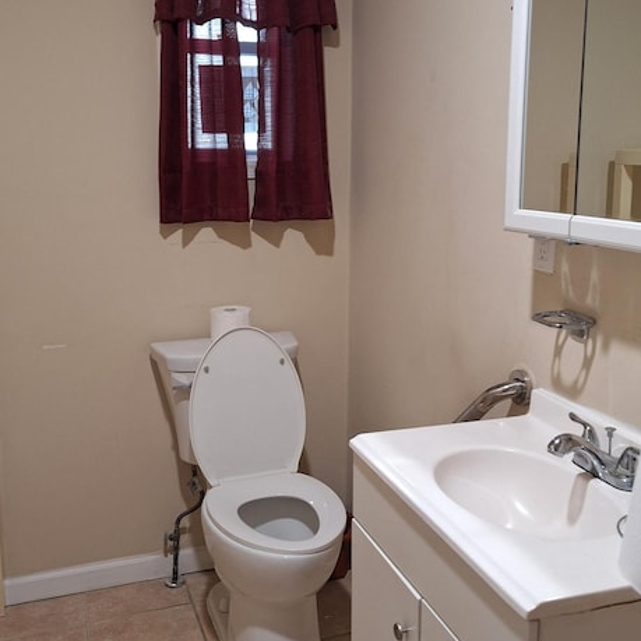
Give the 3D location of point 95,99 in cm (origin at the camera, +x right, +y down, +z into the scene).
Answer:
(-68, -66, 249)

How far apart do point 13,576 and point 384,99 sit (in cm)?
190

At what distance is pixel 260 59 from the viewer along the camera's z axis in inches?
100

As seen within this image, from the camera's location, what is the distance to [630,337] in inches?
59.6

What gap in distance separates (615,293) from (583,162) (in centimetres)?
25

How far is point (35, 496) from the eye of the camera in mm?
2645

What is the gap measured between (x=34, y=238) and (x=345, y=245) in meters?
1.00

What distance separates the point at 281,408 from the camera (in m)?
2.53

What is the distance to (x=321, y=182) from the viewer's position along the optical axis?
2669 mm

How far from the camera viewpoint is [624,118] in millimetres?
1410

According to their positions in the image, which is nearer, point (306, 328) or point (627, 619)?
point (627, 619)

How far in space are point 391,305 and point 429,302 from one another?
266 mm

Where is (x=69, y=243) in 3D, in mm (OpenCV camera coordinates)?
(-769, -235, 2535)

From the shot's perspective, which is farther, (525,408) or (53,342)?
(53,342)

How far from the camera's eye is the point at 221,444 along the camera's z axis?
246 cm

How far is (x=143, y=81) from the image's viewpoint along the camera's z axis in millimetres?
2525

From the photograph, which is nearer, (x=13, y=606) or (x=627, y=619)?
(x=627, y=619)

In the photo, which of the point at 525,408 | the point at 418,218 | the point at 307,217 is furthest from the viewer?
the point at 307,217

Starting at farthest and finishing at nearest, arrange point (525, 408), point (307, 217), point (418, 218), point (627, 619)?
point (307, 217)
point (418, 218)
point (525, 408)
point (627, 619)

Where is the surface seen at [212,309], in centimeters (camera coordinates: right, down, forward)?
(-34, -4, 263)

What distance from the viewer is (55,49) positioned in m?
2.42

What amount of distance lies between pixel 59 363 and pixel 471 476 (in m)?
1.50

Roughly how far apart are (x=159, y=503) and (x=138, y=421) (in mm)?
301
